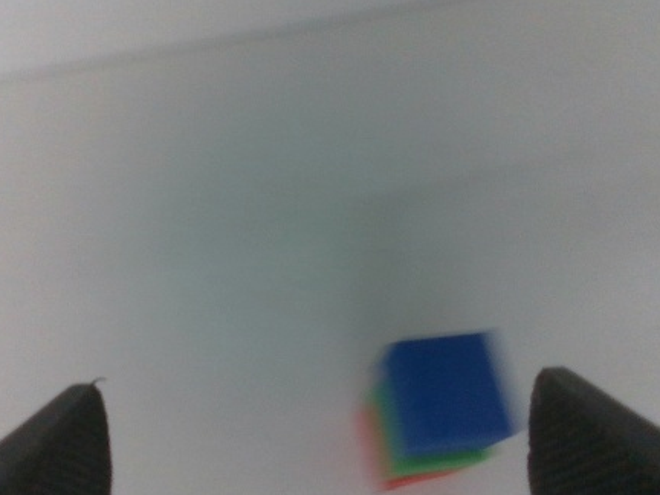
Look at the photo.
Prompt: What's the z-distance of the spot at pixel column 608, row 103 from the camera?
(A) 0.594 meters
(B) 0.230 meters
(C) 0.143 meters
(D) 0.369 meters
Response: (A)

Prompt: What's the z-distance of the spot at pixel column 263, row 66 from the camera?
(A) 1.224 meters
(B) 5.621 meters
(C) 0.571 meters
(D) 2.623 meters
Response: (C)

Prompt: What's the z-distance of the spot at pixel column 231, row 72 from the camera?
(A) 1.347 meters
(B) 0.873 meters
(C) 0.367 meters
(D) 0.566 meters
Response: (D)

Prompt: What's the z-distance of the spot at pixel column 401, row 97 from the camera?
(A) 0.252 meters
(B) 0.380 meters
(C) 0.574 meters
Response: (C)

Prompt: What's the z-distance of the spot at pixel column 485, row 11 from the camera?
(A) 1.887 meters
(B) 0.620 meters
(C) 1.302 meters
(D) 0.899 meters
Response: (B)

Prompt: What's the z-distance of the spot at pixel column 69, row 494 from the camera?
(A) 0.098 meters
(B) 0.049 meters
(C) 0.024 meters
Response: (A)

